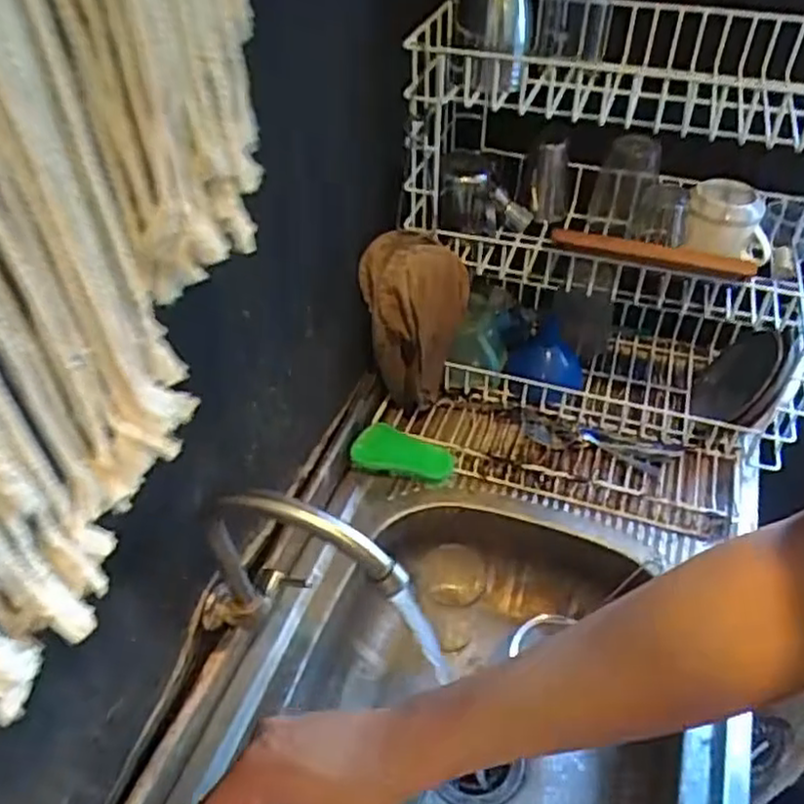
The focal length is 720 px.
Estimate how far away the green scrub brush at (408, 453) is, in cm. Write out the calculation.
Opposite edges: (351, 444), (454, 461)
Actual size parallel to the image plane ≈ 12.7 cm
Size in pixels = √((454 - 351)² + (461 - 444)²) = 104 px
Depth = focal length × actual size / size in pixels = 720 × 12.7 / 104 = 87.9 cm
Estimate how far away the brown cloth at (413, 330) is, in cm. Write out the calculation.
Opposite edges: (396, 229), (432, 402)
Actual size parallel to the image plane ≈ 21.4 cm
Size in pixels = √((432 - 396)² + (402 - 229)²) = 177 px
Depth = focal length × actual size / size in pixels = 720 × 21.4 / 177 = 87.1 cm
